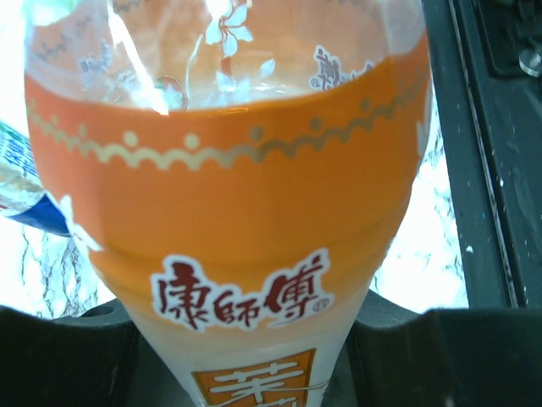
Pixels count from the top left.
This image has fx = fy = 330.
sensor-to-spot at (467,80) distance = 30 centimeters
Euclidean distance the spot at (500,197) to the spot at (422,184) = 6 centimeters
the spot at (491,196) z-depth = 26 centimeters
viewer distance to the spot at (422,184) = 26 centimeters
